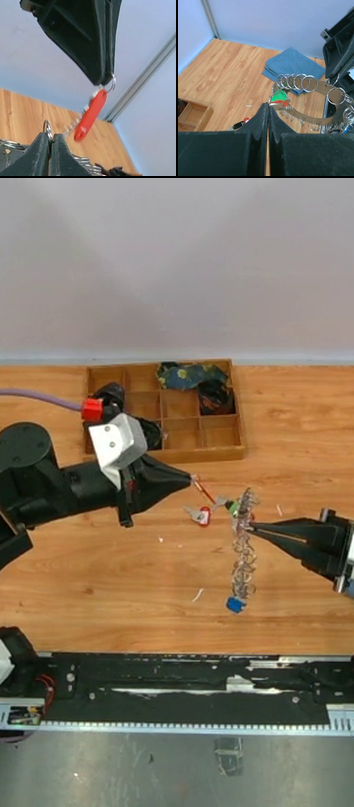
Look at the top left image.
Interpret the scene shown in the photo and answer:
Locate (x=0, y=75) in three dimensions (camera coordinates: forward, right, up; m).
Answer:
(0.879, -0.293, 0.043)

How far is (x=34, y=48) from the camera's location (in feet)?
2.820

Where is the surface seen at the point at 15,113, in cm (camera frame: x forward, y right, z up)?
(77.7, -21.4, -7.7)

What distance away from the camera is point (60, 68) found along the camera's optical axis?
935mm

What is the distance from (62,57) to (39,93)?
0.544 ft

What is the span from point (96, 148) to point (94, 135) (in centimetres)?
6.1

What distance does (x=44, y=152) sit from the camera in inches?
4.38

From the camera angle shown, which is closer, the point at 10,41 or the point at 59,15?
the point at 59,15

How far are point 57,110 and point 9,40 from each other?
0.934 feet

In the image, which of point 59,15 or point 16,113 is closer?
point 59,15

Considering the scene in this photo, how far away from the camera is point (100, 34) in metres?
0.222

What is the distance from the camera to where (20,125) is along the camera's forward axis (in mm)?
746

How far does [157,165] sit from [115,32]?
75.0cm

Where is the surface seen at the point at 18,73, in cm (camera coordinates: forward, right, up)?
(89.8, -23.6, 4.8)

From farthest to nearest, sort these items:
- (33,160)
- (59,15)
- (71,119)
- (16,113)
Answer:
(71,119) → (16,113) → (59,15) → (33,160)

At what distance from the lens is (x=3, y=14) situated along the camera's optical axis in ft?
2.521

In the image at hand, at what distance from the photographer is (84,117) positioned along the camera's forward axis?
8.76 inches

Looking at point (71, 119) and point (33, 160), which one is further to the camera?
point (71, 119)

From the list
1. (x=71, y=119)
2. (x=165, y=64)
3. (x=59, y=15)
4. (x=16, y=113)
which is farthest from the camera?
(x=165, y=64)

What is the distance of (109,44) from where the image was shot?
229 millimetres

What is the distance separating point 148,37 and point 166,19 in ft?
0.263

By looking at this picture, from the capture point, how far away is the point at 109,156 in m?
0.885

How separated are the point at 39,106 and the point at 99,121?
10.47 inches
